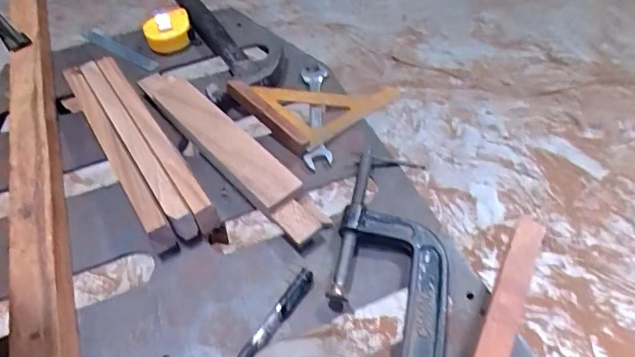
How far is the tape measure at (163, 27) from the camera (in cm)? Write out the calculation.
Edge pixels: (143, 35), (189, 20)
Real size ~ 7.1 cm
Apparent size = sqrt((189 - 143)**2 + (35 - 20)**2) = 48 px
Focal length ~ 480 px
Depth = focal length * real size / apparent size = 480 * 7.1 / 48 = 71.0 cm
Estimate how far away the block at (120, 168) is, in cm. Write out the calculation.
Edge pixels: (73, 67), (168, 250)
Real size ~ 23.6 cm
Apparent size = sqrt((168 - 73)**2 + (250 - 67)**2) = 206 px
Depth = focal length * real size / apparent size = 480 * 23.6 / 206 = 55.0 cm
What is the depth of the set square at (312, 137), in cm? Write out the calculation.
Edge pixels: (227, 90), (397, 96)
Real size ~ 20.9 cm
Apparent size = sqrt((397 - 227)**2 + (96 - 90)**2) = 170 px
Depth = focal length * real size / apparent size = 480 * 20.9 / 170 = 59.0 cm
